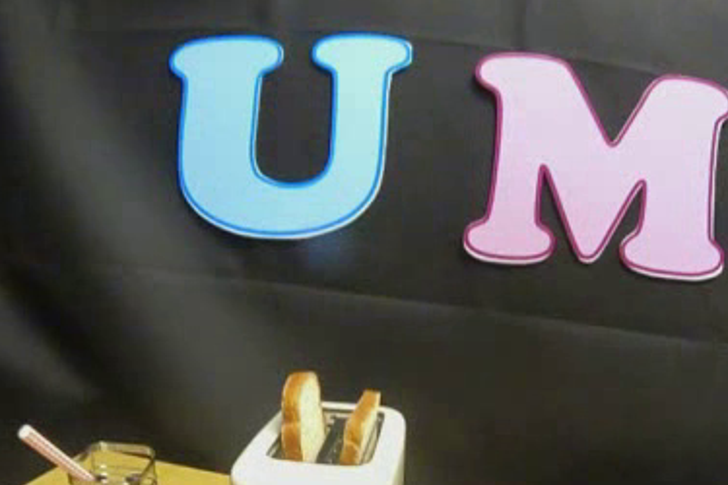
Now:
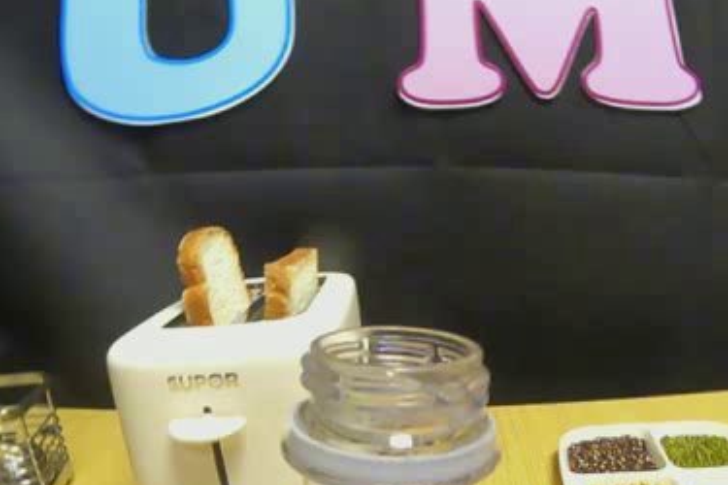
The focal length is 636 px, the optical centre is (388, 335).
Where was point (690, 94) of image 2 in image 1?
[713, 266]
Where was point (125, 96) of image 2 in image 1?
[231, 206]
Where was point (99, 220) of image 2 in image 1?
[197, 311]
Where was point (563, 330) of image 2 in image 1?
[569, 455]
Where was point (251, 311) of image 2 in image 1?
[328, 445]
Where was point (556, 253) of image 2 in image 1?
[570, 390]
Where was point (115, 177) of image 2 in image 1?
[214, 275]
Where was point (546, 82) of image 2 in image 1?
[589, 248]
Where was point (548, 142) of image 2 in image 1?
[583, 299]
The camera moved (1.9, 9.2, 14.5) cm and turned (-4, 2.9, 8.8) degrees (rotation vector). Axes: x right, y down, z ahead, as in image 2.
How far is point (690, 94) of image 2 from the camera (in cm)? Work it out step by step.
Same point in image 1: (713, 266)
Lens distortion: too large to triangulate
Estimated depth ≈ 61.5 cm
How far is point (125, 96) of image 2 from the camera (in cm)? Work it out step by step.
Same point in image 1: (231, 206)
Lens distortion: too large to triangulate
Estimated depth ≈ 59.5 cm
